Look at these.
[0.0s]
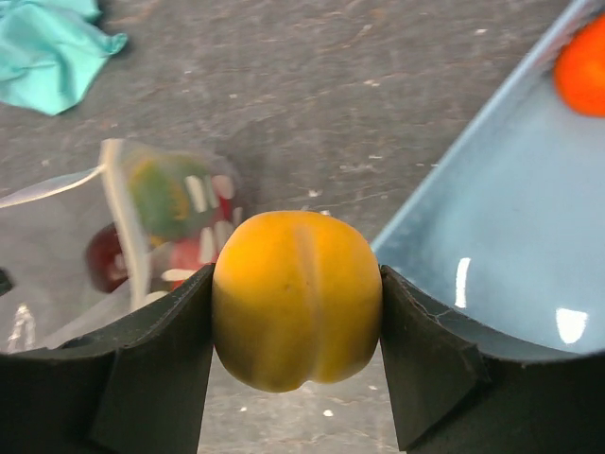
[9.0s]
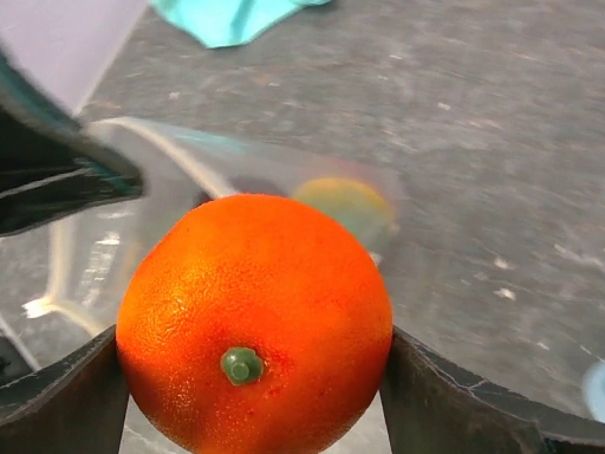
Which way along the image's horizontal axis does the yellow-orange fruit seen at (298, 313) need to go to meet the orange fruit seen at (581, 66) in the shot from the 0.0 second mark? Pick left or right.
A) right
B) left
A
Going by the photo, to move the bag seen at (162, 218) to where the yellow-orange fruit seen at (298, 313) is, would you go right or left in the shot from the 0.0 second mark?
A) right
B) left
A
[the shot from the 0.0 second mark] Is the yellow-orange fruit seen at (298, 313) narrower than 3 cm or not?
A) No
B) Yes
A
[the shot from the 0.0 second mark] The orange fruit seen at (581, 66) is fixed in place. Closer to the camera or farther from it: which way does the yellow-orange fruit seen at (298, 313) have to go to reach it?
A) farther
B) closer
A
